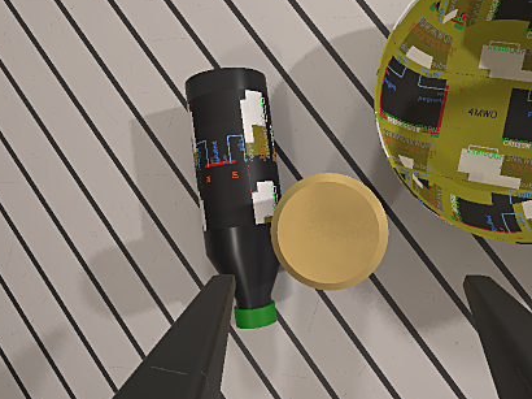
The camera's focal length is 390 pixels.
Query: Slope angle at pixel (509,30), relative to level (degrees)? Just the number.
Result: 43
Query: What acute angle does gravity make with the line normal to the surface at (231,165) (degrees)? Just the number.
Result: 11
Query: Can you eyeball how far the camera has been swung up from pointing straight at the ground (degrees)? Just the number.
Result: 13
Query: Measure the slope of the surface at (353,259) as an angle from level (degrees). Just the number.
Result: 0
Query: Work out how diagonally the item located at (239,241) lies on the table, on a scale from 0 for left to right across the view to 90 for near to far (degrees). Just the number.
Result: 82
